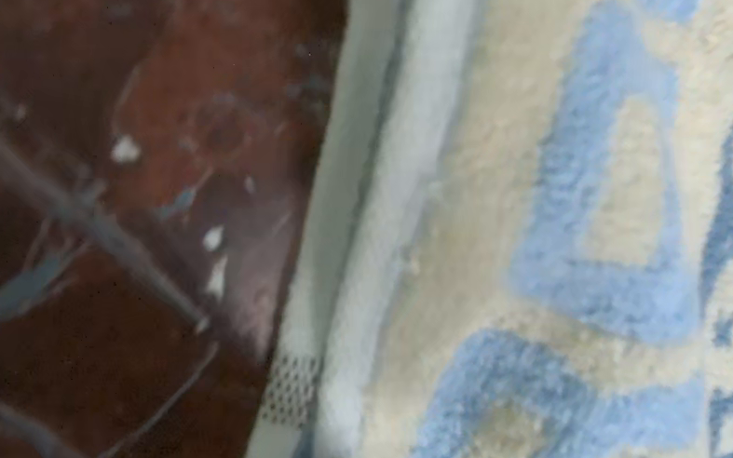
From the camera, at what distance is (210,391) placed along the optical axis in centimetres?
8.8

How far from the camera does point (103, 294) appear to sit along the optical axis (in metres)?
0.076

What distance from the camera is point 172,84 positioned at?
0.071 meters

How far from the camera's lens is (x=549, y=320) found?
9.5 cm

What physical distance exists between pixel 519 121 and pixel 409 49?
0.059 feet

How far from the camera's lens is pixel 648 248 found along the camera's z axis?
0.096 m

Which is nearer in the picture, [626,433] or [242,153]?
[242,153]

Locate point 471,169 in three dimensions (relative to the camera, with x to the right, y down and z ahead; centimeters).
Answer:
(1.4, -0.8, 8.6)

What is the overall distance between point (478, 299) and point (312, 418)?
0.029m

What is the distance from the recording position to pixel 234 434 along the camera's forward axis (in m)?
0.093

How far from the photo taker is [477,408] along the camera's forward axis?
9.9cm

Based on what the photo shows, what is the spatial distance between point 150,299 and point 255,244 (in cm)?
1.5

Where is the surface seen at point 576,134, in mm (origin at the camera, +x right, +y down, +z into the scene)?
(29, -12, 87)

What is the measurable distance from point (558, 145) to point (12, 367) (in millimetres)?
74

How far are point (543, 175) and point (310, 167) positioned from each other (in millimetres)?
32

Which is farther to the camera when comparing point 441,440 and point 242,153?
point 441,440

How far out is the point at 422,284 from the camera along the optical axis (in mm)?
91

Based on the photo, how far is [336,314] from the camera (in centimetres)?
9.0

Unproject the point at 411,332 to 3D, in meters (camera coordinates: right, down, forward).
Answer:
(0.006, 0.014, 0.093)

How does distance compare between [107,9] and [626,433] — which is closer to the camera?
[107,9]

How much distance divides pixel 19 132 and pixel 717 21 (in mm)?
98
